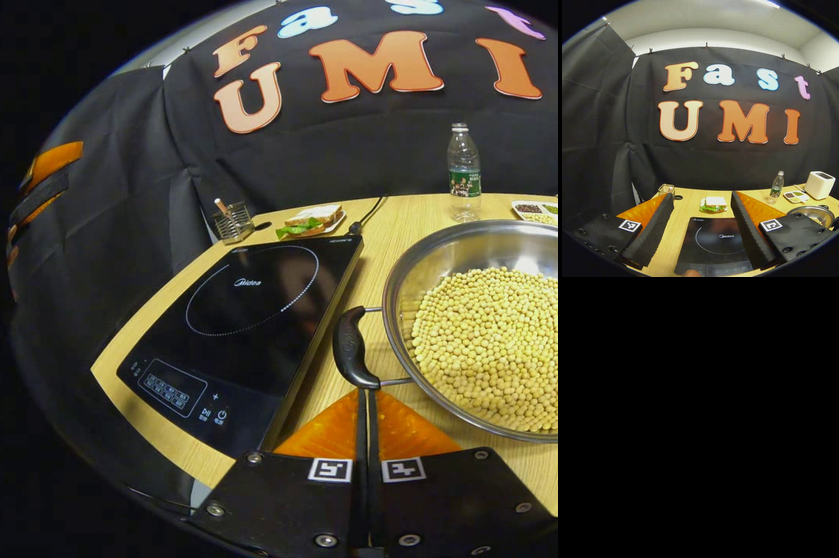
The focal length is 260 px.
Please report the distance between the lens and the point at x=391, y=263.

About 33.4cm.

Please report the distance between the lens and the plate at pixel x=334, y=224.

About 49.3cm.

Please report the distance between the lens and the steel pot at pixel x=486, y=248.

About 20.7cm.

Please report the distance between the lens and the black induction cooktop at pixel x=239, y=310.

About 28.2cm.

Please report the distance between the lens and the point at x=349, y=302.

About 29.6cm.

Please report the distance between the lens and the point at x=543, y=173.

About 31.7cm.

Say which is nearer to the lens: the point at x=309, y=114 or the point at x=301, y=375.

Should be the point at x=301, y=375.

